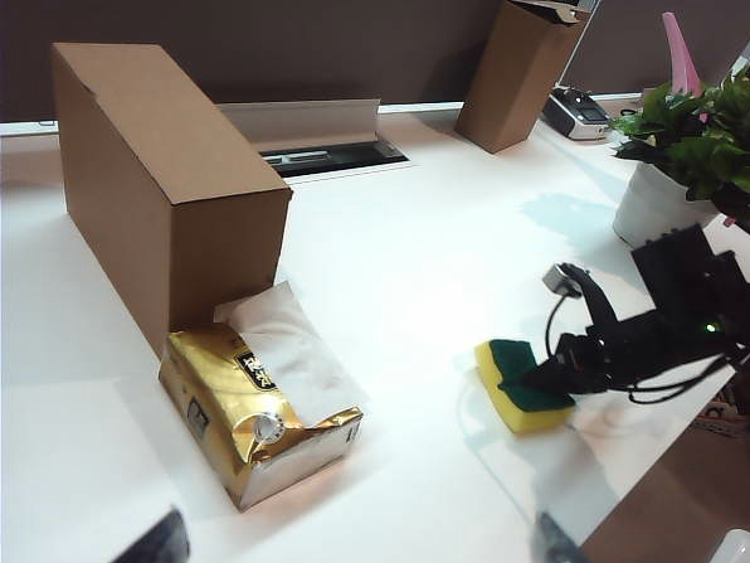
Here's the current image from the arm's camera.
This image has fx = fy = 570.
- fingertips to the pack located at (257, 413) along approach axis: 25.3cm
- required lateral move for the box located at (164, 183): left
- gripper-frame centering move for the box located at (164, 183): 16.1cm left and 3.6cm down
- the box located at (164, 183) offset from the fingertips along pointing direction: 30.9cm
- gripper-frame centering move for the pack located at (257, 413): 10.4cm left and 18.6cm down
